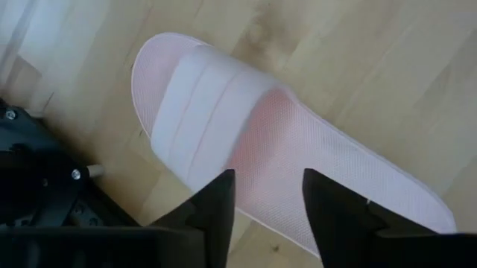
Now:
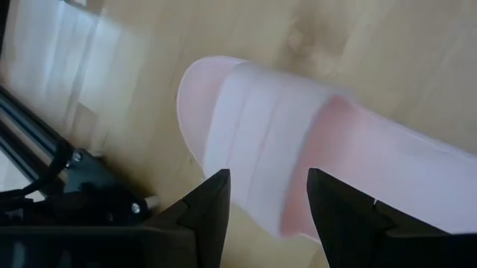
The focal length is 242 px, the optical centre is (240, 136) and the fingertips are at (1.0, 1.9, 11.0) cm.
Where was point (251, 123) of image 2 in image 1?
[201, 104]
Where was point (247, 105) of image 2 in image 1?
[200, 86]
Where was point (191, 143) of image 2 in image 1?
[142, 116]
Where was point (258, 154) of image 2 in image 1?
[204, 132]
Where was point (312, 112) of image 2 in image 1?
[256, 100]
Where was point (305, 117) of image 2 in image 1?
[250, 104]
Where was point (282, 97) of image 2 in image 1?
[231, 84]
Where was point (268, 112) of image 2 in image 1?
[218, 95]
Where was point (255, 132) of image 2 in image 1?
[204, 112]
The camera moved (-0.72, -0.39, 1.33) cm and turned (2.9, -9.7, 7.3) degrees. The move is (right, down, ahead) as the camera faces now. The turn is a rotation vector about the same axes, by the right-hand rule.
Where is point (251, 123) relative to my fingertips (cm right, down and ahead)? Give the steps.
Match in image 1: (201, 104)
Lens distortion: small
With the camera's turn undone = (201, 104) rotated by (-2.9, 9.7, -7.3) degrees = (239, 119)
Parallax in x = 239 - 251 = -12 px
Pixels from centre = 239 - 240 = -1 px
Depth = (focal length * move right - pixels from centre * move ahead) / parallax = (242 * (-0.72) - (-1) * 1.33) / (-12) = (-174.24 - (-1.33)) / (-12) = -172.91 / (-12) = 14.4 cm
Right of the camera = (x - centre x) * depth / focal length = (251 - 240) * 14.4 / 242 = 0.7 cm
Down from the camera = (y - centre y) * depth / focal length = (123 - 136) * 14.4 / 242 = -0.8 cm
From the fingertips = (right, down, depth) - fingertips = (0.7, -0.8, 14.4) - (1.0, 1.9, 11.0) = (-0.3, -2.7, 3.4) cm
Would the fingertips close on that exact spot? no
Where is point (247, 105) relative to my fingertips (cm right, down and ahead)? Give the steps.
Match in image 1: (200, 86)
Lens distortion: small
With the camera's turn undone = (200, 86) rotated by (-2.9, 9.7, -7.3) degrees = (236, 102)
Parallax in x = 236 - 247 = -11 px
Pixels from centre = 236 - 240 = -4 px
Depth = (focal length * move right - pixels from centre * move ahead) / parallax = (242 * (-0.72) - (-4) * 1.33) / (-11) = (-174.24 - (-5.32)) / (-11) = -168.92 / (-11) = 15.4 cm
Right of the camera = (x - centre x) * depth / focal length = (247 - 240) * 15.4 / 242 = 0.4 cm
Down from the camera = (y - centre y) * depth / focal length = (105 - 136) * 15.4 / 242 = -2.0 cm
From the fingertips = (right, down, depth) - fingertips = (0.4, -2.0, 15.4) - (1.0, 1.9, 11.0) = (-0.6, -3.9, 4.4) cm
Would the fingertips close on that exact spot? no
